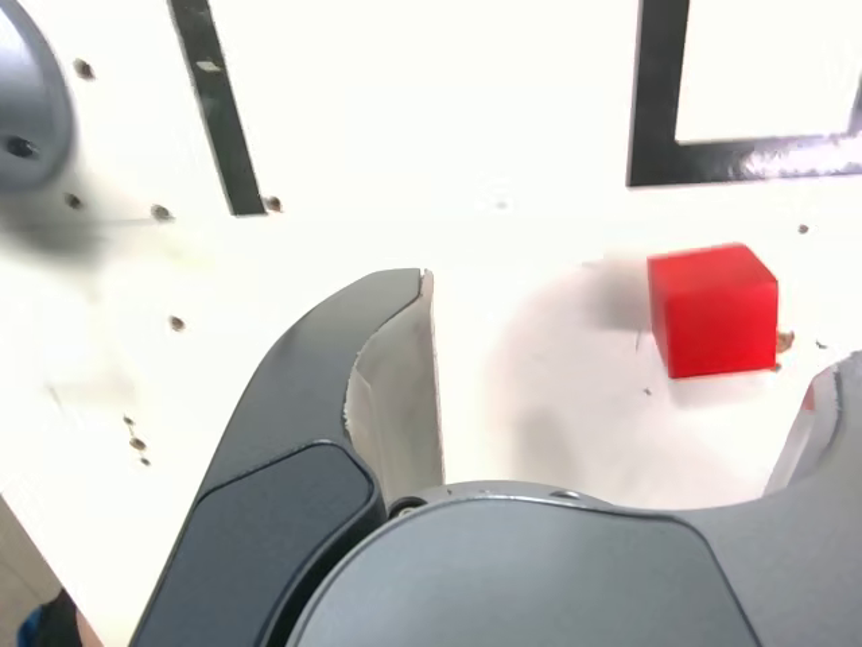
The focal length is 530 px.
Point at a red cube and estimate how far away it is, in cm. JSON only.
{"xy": [714, 297], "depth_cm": 19.3}
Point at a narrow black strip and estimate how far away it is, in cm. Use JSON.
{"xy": [225, 151], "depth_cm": 24.8}
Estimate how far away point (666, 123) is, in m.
0.21
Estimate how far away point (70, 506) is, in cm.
41.9
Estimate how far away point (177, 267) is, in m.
0.29
